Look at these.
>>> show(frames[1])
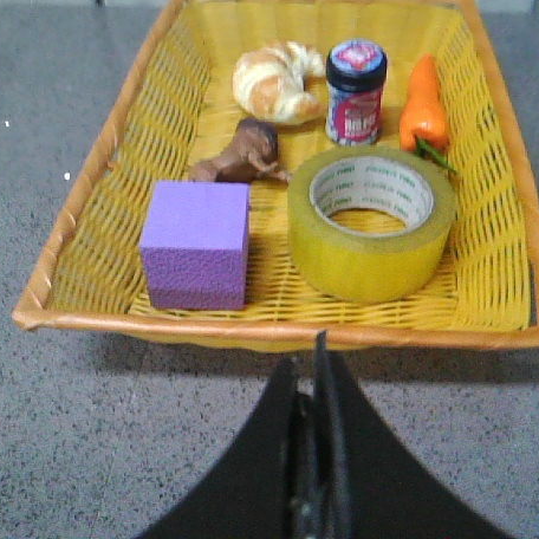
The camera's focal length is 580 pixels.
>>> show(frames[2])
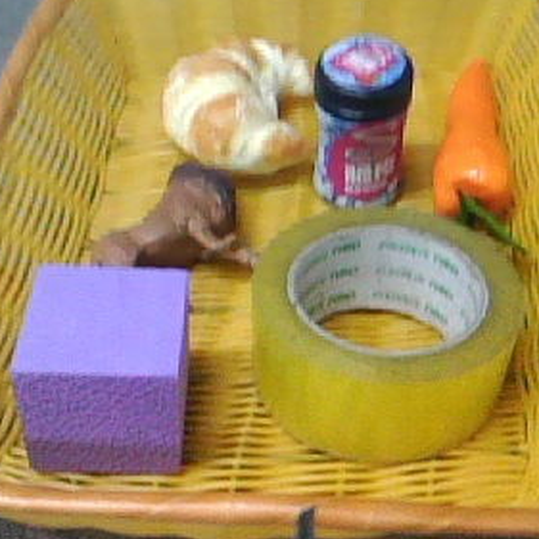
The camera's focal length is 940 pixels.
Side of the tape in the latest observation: right.
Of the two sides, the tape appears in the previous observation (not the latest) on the right.
